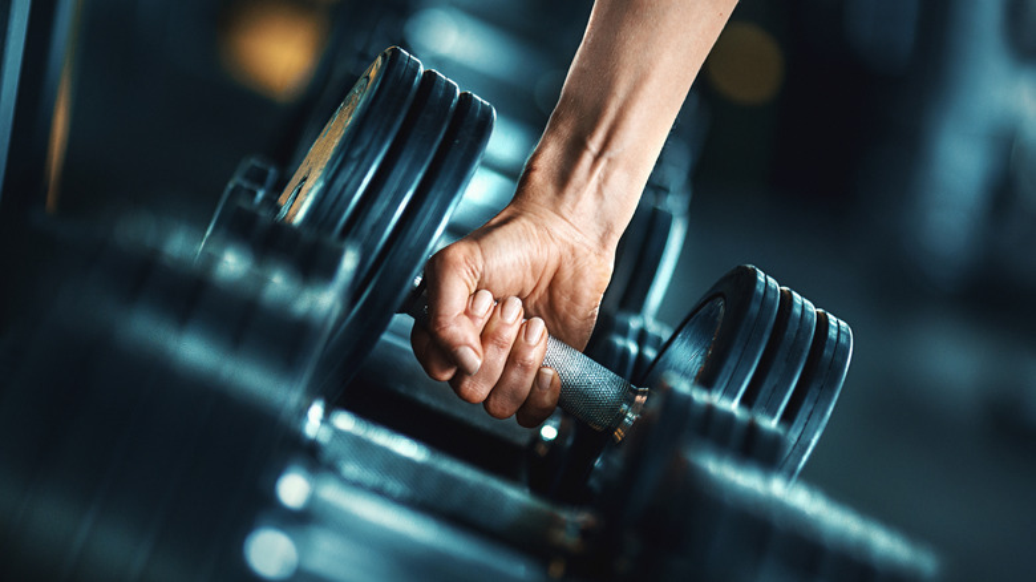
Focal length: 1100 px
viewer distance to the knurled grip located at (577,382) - 56.2 cm.
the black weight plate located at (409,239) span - 15.9 cm.
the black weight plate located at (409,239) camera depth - 52.8 cm.
